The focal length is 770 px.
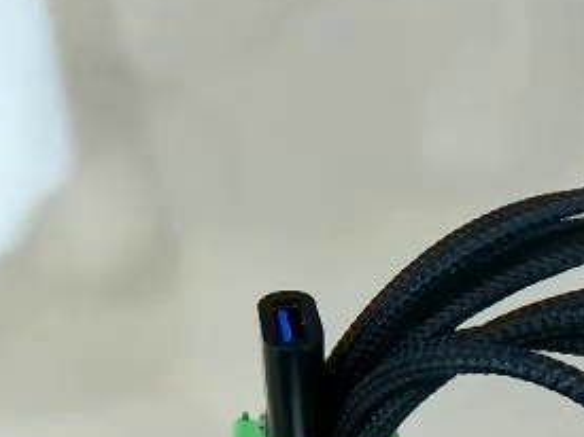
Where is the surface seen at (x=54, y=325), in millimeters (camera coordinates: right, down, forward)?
(-117, 52, 363)

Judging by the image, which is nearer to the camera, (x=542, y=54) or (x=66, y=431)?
(x=542, y=54)

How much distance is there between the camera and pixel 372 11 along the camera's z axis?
335 mm

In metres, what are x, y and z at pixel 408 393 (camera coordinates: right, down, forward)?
(0.020, 0.031, 0.132)

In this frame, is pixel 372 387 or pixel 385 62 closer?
pixel 372 387

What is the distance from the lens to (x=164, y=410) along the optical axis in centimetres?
36.4

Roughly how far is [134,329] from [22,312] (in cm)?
5.9

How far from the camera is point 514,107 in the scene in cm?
33.5

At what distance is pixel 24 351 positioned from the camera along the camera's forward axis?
1.201 feet

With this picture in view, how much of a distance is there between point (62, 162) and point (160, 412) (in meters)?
0.130

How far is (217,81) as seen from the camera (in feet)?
1.128

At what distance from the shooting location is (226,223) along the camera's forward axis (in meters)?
0.351

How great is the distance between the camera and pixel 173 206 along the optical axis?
0.352 meters

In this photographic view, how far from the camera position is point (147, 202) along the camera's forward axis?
353 millimetres

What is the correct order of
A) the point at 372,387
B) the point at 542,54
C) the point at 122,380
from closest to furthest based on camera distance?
the point at 372,387, the point at 542,54, the point at 122,380

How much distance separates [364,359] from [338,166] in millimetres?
213

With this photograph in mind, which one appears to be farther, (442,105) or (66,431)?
(66,431)

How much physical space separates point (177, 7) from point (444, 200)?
0.493 feet

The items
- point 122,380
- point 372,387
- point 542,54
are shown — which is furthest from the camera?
point 122,380

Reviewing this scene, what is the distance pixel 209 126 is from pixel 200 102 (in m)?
0.011

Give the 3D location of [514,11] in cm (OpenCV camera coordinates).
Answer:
(10.0, -9.5, 33.0)

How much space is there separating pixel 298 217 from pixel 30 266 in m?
0.133

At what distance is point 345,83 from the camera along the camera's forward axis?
340 mm
